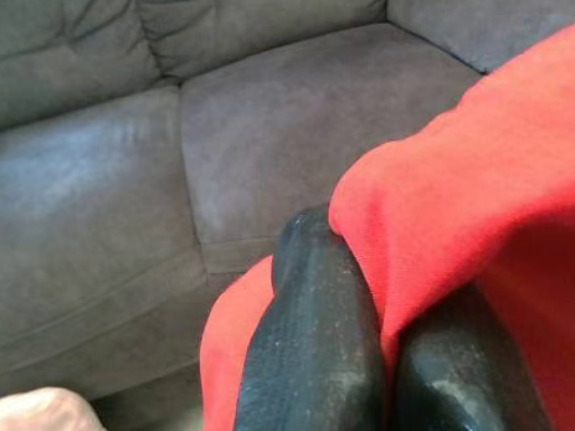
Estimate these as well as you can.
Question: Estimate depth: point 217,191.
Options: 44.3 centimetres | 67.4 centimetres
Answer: 67.4 centimetres

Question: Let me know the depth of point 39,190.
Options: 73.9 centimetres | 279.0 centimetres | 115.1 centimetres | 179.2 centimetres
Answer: 73.9 centimetres

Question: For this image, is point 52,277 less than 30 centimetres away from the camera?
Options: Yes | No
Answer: No

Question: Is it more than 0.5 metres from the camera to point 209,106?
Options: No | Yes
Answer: Yes

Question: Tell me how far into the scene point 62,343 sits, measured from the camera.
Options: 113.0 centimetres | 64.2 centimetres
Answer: 64.2 centimetres

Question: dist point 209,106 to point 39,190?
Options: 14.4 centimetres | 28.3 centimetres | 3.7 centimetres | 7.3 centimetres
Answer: 28.3 centimetres

